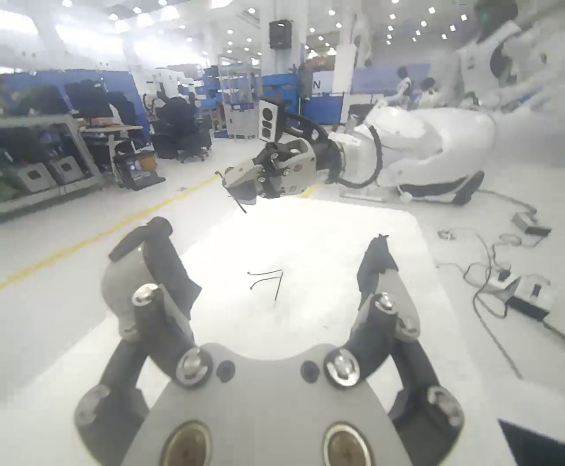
(1) Tell me whether point (166, 257) is closer to the camera than point (190, 187). Return a boolean.
Solution: true
(2) In this picture, how far from the camera is point (212, 287)? Give it in cm.
Solution: roughly 43 centimetres
(3) From where this photo was taken, how far away is point (231, 16)? Give it in cm.
Solution: roughly 484 centimetres
(4) point (65, 197) vs point (175, 215), which is further away
Solution: point (65, 197)
(5) Estimate the distance between the camera and point (163, 104). Give it in cm.
Solution: roughly 352 centimetres
